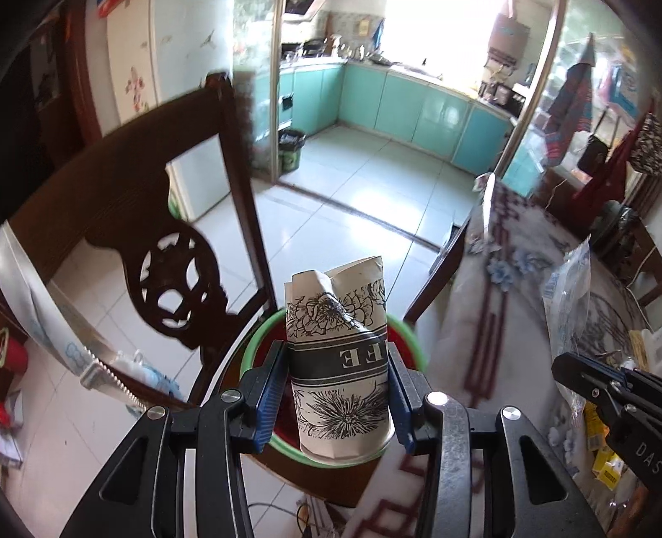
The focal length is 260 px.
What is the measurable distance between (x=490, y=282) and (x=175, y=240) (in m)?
0.473

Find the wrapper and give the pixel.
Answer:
(571,300)

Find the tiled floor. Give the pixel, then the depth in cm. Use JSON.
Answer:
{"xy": [351, 187], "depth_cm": 178.0}

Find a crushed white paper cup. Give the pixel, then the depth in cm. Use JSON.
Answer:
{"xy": [341, 367], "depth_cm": 9.3}

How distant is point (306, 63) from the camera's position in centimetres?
157.0

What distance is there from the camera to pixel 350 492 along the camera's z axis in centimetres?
37.5

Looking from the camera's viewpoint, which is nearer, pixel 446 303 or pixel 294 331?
pixel 294 331

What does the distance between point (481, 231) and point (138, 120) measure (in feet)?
1.872

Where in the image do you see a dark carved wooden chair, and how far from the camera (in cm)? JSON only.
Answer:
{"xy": [163, 233], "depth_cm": 29.8}

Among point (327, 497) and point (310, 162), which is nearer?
point (327, 497)

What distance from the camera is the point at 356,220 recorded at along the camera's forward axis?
5.111ft

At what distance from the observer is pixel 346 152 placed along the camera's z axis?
2128 mm

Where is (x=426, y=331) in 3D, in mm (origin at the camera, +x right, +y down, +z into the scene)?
(445, 289, 1123)

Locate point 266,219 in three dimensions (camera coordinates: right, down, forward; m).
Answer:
(-0.382, -0.293, 1.478)

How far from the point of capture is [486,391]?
237mm

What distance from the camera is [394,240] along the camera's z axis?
148.5 centimetres

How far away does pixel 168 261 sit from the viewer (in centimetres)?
31.9

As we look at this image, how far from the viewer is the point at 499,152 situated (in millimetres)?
1847

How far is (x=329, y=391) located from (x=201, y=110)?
1.214 feet

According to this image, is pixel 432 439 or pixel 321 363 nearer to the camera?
pixel 432 439

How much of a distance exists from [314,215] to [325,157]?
784mm
